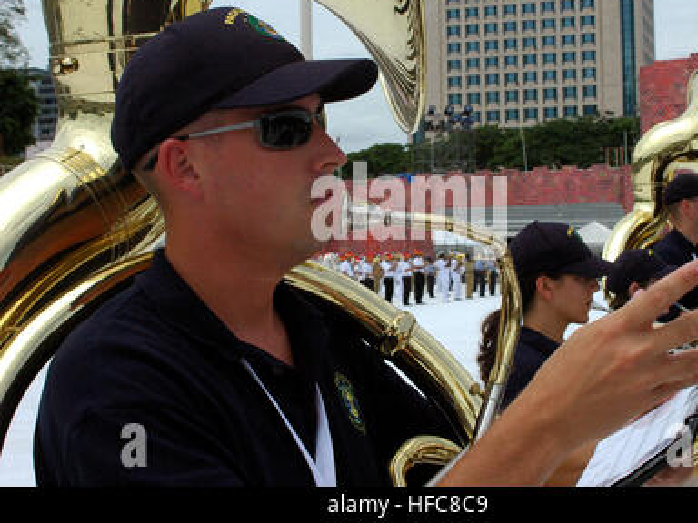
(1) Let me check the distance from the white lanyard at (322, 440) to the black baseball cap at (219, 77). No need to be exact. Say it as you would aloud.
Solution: thirty-eight centimetres
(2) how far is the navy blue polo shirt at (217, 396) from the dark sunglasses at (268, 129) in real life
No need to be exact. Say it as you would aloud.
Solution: twenty-eight centimetres
